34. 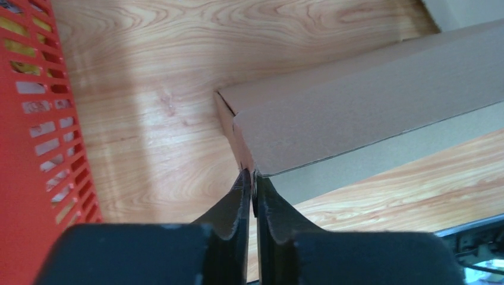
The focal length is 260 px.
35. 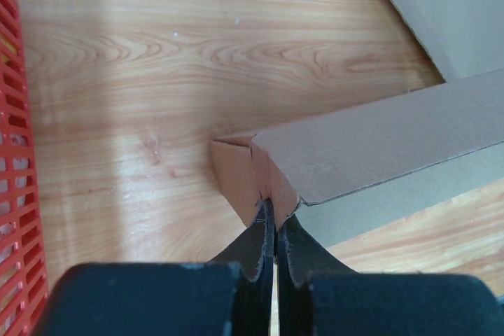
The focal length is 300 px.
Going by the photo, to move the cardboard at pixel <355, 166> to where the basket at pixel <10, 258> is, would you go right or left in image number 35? left
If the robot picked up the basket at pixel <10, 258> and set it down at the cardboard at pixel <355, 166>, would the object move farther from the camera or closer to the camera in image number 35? closer
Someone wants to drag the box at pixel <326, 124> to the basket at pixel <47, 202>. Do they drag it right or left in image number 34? left
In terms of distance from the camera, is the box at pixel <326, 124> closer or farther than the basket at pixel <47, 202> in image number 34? closer
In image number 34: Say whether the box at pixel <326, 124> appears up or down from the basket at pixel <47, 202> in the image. up
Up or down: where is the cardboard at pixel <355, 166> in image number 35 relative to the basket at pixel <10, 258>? up
